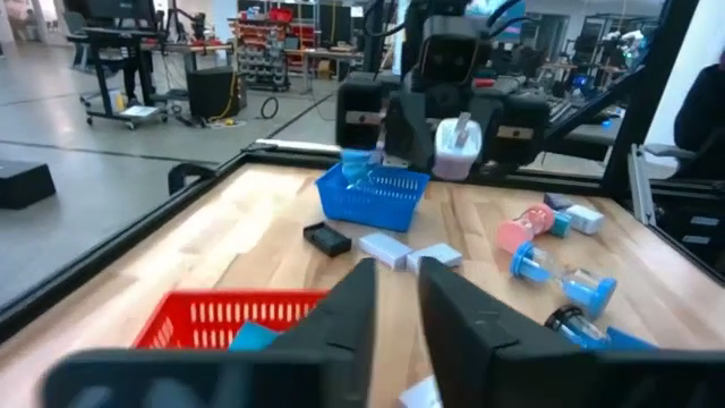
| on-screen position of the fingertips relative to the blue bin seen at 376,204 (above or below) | below |
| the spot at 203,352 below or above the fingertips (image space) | below |
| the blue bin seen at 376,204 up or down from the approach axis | down |
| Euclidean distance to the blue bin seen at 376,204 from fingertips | 40.5 cm |
